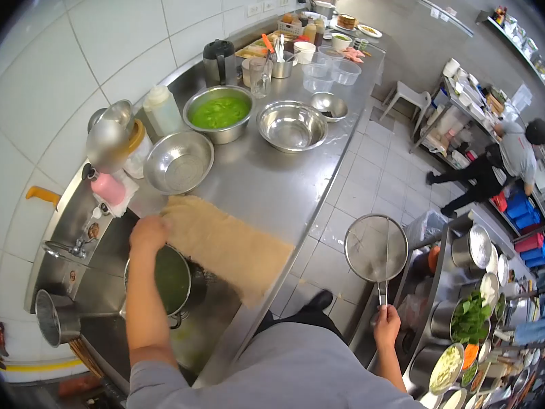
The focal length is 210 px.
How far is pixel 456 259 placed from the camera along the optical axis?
615mm

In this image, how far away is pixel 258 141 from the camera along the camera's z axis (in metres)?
0.731

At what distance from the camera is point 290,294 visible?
4.443 ft

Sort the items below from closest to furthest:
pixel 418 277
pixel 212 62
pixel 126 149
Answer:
pixel 126 149, pixel 212 62, pixel 418 277

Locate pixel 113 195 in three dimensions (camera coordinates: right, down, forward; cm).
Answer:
(-53.7, -3.2, 55.7)

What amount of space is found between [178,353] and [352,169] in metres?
1.845

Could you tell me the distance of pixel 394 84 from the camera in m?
2.152

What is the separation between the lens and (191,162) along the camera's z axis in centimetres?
64.8

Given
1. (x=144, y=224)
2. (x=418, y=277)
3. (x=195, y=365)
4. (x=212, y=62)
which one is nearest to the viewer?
(x=144, y=224)

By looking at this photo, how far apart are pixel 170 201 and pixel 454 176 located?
114.55 inches

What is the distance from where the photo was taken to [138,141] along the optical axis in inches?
19.82

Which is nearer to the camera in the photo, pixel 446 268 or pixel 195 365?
pixel 446 268

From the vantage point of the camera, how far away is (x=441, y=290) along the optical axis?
57.8 centimetres

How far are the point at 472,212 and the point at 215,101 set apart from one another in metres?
1.120

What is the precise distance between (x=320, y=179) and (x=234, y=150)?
12.63 inches

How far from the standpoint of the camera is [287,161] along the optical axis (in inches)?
27.31

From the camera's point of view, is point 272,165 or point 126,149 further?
point 272,165

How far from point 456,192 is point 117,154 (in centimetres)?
292.7

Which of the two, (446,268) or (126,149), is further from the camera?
(446,268)

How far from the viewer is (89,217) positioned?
0.552 meters

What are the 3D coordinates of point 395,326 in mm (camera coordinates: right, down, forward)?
(320, 319, 413)

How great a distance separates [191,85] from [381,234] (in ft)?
3.022

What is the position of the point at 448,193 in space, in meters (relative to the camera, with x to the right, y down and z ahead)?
(2.036, -0.134, 1.791)
